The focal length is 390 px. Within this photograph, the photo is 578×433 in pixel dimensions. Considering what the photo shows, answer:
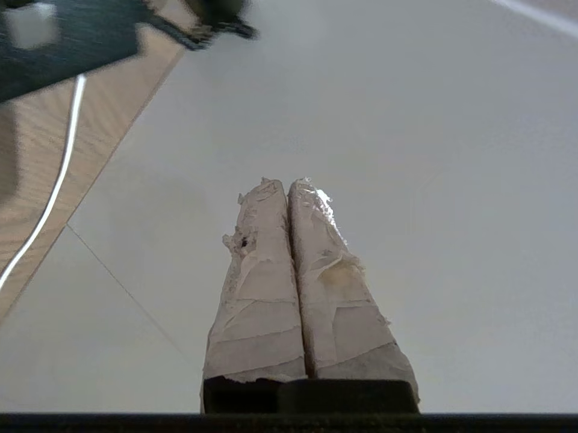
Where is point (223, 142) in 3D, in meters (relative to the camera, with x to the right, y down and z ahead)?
(-0.085, -0.094, 0.497)

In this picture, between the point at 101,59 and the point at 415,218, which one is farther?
the point at 415,218

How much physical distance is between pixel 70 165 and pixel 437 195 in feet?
1.502

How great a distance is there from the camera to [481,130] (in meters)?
0.410

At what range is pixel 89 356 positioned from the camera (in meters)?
0.525

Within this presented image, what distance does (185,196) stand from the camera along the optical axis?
1.658 feet

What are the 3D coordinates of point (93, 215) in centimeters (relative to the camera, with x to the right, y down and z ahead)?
(-28.7, -0.1, 54.8)

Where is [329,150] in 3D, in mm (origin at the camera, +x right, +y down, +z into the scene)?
(46, -76, 456)

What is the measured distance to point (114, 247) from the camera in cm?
53.1

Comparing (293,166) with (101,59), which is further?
(293,166)

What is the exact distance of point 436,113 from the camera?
42.4 centimetres

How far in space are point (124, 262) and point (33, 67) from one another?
1.049 feet

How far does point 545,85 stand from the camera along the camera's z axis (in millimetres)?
399

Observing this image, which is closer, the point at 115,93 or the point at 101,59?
the point at 101,59

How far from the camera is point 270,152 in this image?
47.7cm

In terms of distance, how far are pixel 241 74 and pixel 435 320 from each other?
0.370m

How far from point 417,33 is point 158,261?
413mm

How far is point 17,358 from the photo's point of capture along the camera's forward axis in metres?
0.566

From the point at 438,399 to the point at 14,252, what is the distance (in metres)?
0.562

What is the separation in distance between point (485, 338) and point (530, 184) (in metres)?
0.157

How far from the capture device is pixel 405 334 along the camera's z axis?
0.419 meters
